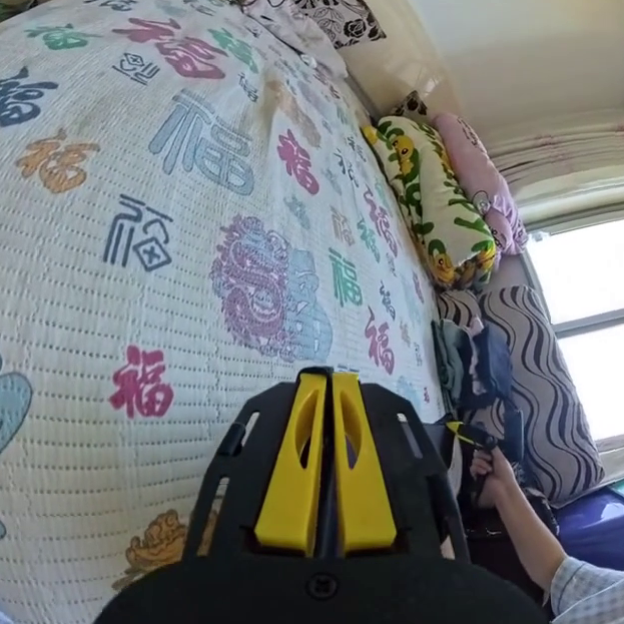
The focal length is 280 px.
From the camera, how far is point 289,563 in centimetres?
4.1

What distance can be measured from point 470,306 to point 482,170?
66.5 cm

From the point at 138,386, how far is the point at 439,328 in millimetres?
1060

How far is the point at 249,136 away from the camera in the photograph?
37.6 cm

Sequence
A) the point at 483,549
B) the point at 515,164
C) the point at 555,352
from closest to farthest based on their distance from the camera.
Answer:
the point at 483,549, the point at 555,352, the point at 515,164

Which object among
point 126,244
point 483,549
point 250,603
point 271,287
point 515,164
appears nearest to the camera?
point 250,603

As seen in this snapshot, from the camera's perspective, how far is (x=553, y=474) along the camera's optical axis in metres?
0.752

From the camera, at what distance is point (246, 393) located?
0.245 meters

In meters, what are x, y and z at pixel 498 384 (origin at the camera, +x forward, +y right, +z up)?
(0.841, 0.664, -0.233)

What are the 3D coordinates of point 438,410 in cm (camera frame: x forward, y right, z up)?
(77.1, 39.0, -29.2)

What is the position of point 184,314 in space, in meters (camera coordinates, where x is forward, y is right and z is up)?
(0.218, -0.103, 0.001)

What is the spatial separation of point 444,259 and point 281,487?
4.187 feet

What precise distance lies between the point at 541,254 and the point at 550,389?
1028 mm

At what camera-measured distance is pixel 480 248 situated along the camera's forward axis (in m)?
1.059

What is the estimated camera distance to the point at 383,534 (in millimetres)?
51

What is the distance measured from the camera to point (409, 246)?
109.8 centimetres

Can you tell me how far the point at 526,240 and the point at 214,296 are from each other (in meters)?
1.726

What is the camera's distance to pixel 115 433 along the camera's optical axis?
0.142m

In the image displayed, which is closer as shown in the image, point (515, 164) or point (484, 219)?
point (484, 219)

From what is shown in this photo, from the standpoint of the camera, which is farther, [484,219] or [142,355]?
[484,219]

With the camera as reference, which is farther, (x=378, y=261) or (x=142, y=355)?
(x=378, y=261)

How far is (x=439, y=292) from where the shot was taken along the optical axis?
133.9cm

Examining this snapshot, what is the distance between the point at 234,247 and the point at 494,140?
7.155 ft
